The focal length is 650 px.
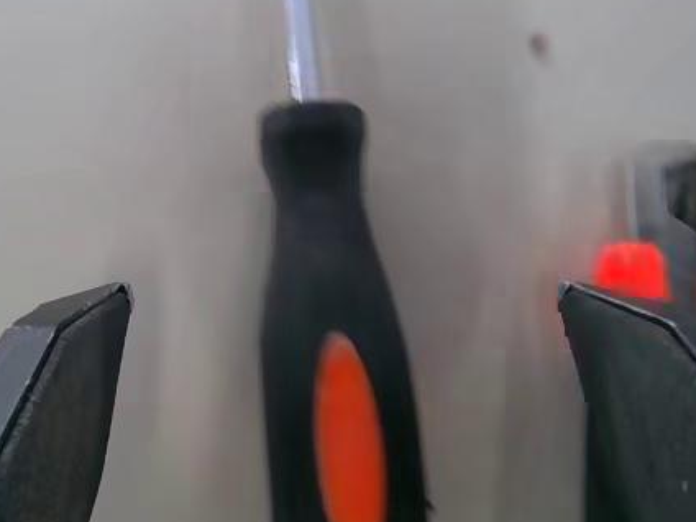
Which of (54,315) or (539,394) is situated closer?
(54,315)

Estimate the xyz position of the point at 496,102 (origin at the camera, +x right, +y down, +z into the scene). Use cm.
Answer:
(2.6, -2.8, 11.9)

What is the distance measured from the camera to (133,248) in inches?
4.32

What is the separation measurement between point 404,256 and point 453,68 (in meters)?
0.04

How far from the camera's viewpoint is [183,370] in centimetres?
10.8

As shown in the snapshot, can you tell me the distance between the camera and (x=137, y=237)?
4.34 inches

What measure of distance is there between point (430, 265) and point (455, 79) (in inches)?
1.34

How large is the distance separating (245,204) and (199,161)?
11mm

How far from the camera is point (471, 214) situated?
0.378ft

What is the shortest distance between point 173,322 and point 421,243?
45 millimetres

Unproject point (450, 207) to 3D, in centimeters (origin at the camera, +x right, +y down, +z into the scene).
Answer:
(1.8, -0.9, 11.5)

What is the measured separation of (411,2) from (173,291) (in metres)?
0.07

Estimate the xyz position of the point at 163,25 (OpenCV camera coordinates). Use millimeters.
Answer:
(-33, -43, 116)

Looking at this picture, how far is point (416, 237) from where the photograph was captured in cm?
11.4

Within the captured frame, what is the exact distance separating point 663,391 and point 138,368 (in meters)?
0.08

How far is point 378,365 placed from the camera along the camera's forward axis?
9.9cm

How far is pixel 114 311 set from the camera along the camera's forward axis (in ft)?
0.32

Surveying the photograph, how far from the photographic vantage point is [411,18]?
120 millimetres

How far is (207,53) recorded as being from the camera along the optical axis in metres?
0.12

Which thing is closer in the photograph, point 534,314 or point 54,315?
point 54,315

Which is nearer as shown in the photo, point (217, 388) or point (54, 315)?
point (54, 315)
